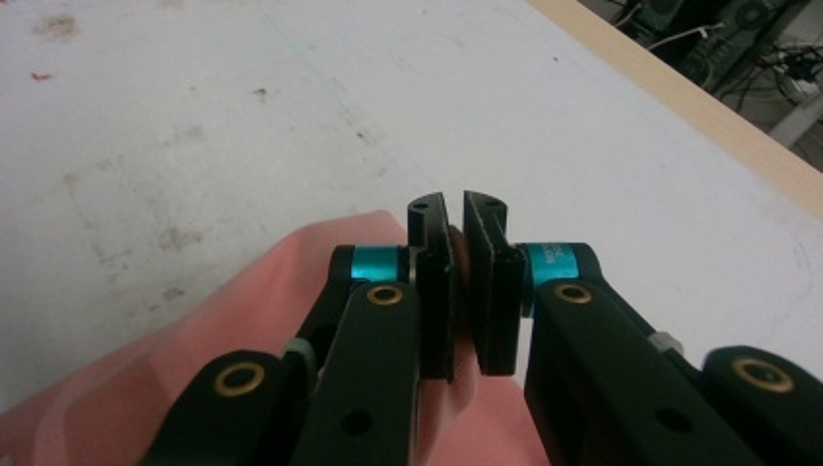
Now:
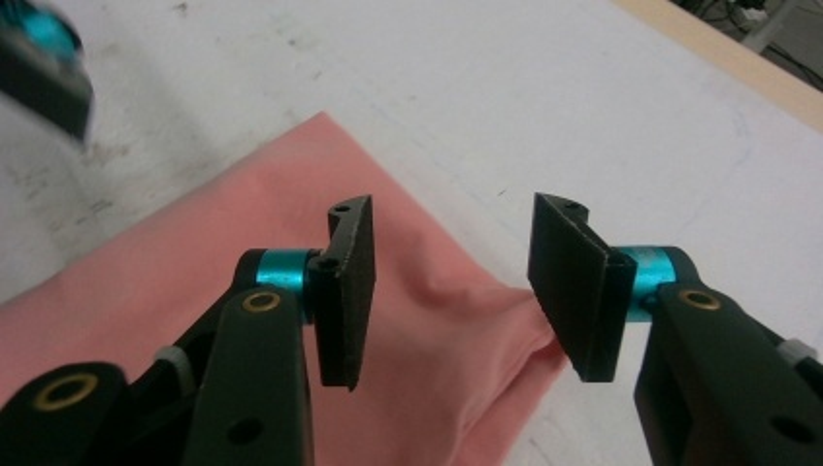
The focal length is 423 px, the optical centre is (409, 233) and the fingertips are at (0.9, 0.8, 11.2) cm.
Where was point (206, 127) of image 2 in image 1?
[275, 218]
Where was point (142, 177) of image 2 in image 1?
[213, 267]
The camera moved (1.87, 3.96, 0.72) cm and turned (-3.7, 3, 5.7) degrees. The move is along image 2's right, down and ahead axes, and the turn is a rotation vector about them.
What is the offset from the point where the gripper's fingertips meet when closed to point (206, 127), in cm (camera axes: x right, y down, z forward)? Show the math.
Same point in image 1: (275, 218)
Lens distortion: small
Corrected for the turn = (275, 218) rotated by (3.7, -3, -5.7) degrees = (247, 205)
Disparity in y = 205 - 127 = 78 px
Pixels from centre = 205 - 233 = -28 px
Depth = (focal length * move down - pixels from centre * move ahead) / disparity = (423 * 3.96 - (-28) * 0.72) / 78 = (1675.08 - (-20.16)) / 78 = 1695.24 / 78 = 21.7 cm
Right of the camera: about -10.6 cm
Down from the camera: about -5.6 cm
From the fingertips = (right, down, depth) - fingertips = (-10.6, -5.6, 21.7) - (0.9, 0.8, 11.2) = (-11.5, -6.4, 10.5) cm
Would the fingertips close on that exact spot? no
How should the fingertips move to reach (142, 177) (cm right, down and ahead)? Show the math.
Same point in image 1: (213, 267)
Lens distortion: small
Corrected for the turn = (213, 267) rotated by (3.7, -3, -5.7) degrees = (190, 261)
Disparity in y = 261 - 177 = 84 px
Pixels from centre = 261 - 233 = 28 px
Depth = (focal length * move down - pixels from centre * move ahead) / disparity = (423 * 3.96 - 28 * 0.72) / 84 = (1675.08 - 20.16) / 84 = 1654.92 / 84 = 19.7 cm
Right of the camera = (x - centre x) * depth / focal length = (142 - 409) * 19.7 / 423 = -12.4 cm
Down from the camera = (y - centre y) * depth / focal length = (177 - 233) * 19.7 / 423 = -2.6 cm
From the fingertips = (right, down, depth) - fingertips = (-12.4, -2.6, 19.7) - (0.9, 0.8, 11.2) = (-13.3, -3.4, 8.5) cm
Would the fingertips close on that exact spot? no
